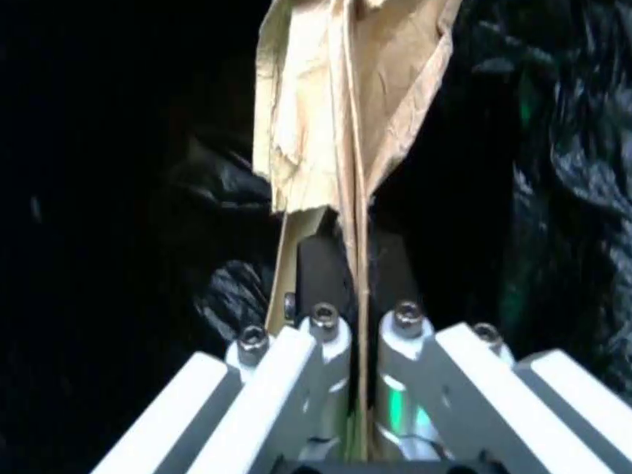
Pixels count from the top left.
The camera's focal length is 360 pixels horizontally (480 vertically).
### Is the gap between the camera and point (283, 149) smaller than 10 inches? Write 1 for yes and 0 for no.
1

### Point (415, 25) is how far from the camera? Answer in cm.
12.2

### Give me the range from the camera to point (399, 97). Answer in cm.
12.6

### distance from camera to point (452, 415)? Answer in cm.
7.8

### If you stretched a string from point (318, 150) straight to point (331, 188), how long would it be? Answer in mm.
11

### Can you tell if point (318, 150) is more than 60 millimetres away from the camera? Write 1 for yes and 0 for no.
1

